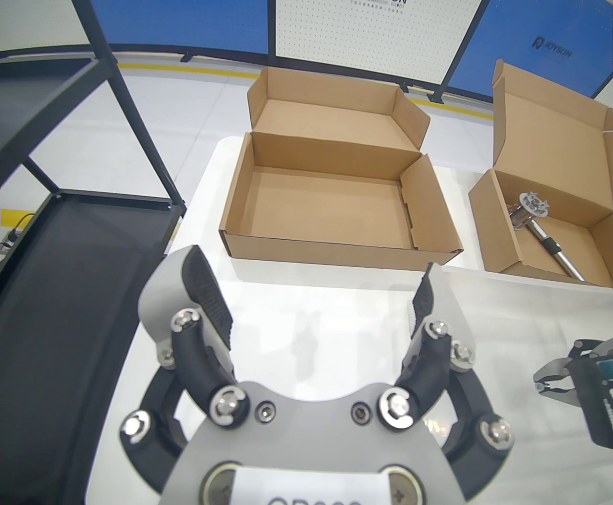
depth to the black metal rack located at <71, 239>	0.54 m
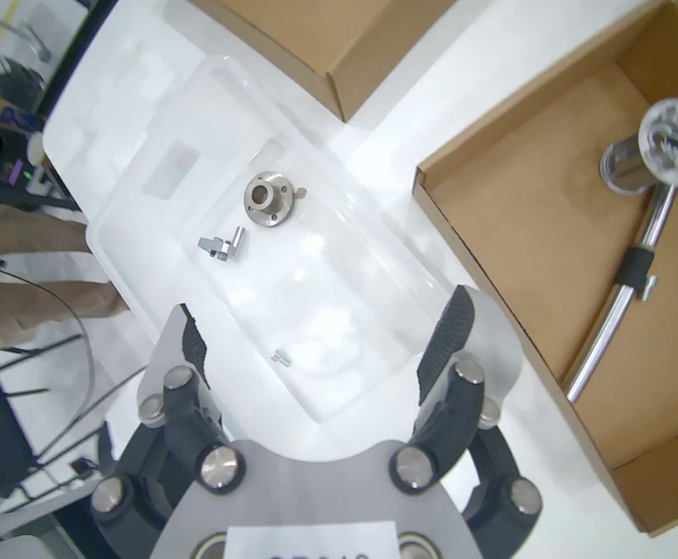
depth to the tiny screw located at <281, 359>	0.28 m
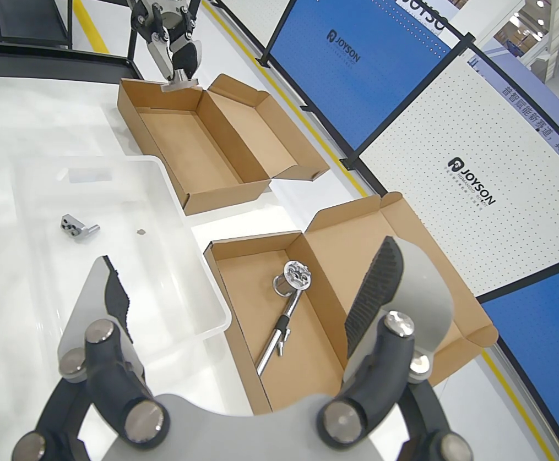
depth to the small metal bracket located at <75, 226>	0.36 m
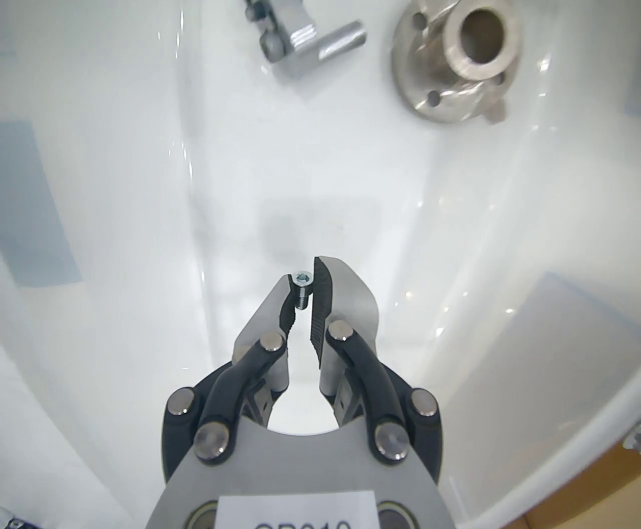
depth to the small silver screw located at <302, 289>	0.12 m
